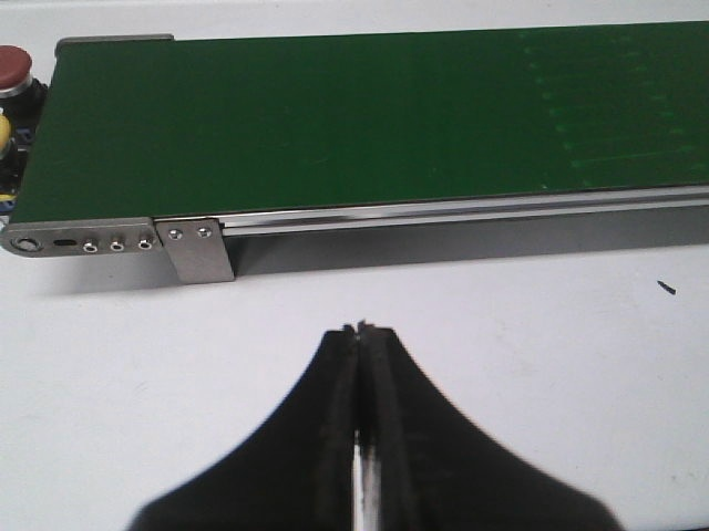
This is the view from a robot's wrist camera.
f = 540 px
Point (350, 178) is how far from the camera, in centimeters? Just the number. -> 31.6
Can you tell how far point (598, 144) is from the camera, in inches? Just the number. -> 13.2
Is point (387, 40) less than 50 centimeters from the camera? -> Yep
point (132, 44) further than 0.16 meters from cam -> Yep
